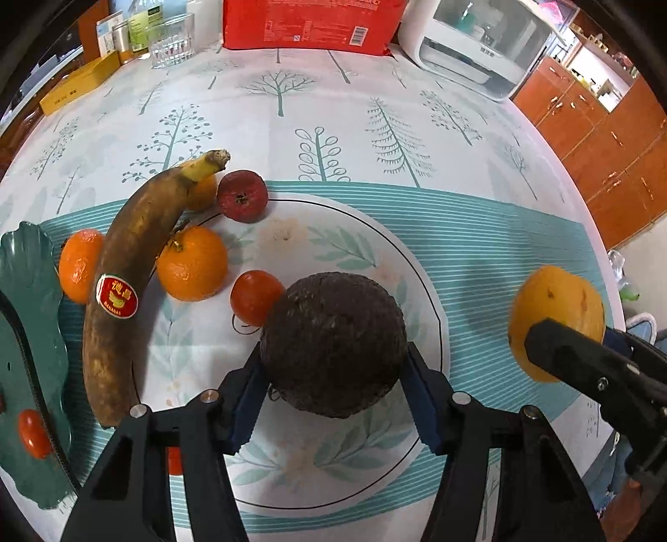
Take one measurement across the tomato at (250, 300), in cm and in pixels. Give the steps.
Physical size ~ 2.6 cm
Edges: (239, 317), (268, 273)
Size in pixels = sqrt((268 - 239)**2 + (317 - 273)**2) = 53 px
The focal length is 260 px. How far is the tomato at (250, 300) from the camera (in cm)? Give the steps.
Depth = focal length * physical size / size in pixels = 260 * 2.6 / 53 = 12.8 cm
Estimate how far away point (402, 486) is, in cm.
11.5
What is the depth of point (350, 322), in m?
0.086
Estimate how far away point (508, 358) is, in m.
0.159
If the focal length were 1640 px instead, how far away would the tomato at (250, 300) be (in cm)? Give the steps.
Depth = focal length * physical size / size in pixels = 1640 * 2.6 / 53 = 80.5 cm
